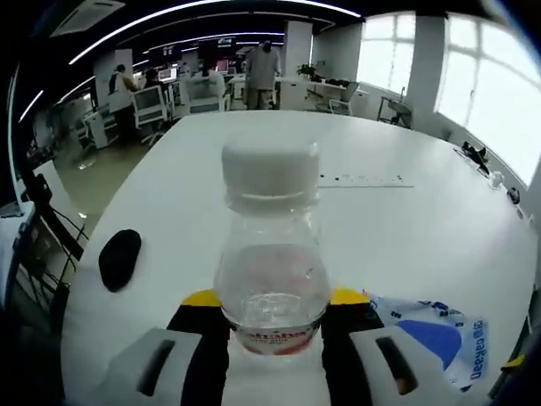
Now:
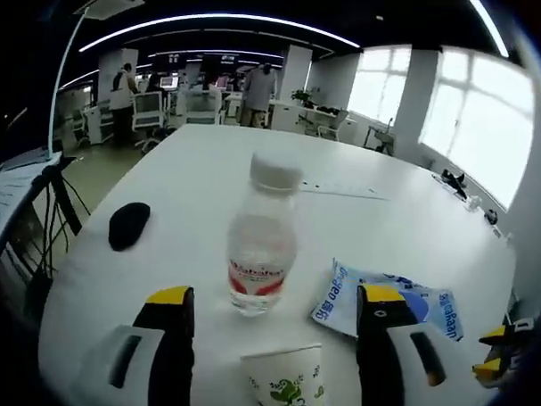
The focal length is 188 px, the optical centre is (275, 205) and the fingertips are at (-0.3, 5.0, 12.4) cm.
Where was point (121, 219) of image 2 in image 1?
[110, 255]
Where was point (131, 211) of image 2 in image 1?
[119, 246]
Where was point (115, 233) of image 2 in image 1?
[106, 273]
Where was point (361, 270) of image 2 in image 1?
[393, 299]
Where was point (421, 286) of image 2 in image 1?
[457, 313]
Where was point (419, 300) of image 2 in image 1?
[452, 331]
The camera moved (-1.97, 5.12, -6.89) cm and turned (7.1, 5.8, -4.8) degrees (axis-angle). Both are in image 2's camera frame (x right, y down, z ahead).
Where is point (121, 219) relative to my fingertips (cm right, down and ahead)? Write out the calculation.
Match in image 1: (110, 255)
Lens distortion: too large to triangulate
Depth by eye ≈ 22.0 cm
Right of the camera ≈ -24.1 cm
Down from the camera ≈ 2.1 cm
From the fingertips = (right, down, depth) - fingertips = (-24.1, 2.1, 22.0) - (-0.3, 5.0, 12.4) = (-23.8, -2.9, 9.6) cm
Between the fingers? no
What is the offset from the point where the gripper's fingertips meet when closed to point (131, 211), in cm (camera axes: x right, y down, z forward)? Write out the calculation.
Match in image 1: (119, 246)
Lens distortion: too large to triangulate
Depth by eye ≈ 24.0 cm
Right of the camera ≈ -23.5 cm
Down from the camera ≈ 1.0 cm
From the fingertips = (right, down, depth) - fingertips = (-23.5, 1.0, 24.0) - (-0.3, 5.0, 12.4) = (-23.2, -4.0, 11.6) cm
Between the fingers? no
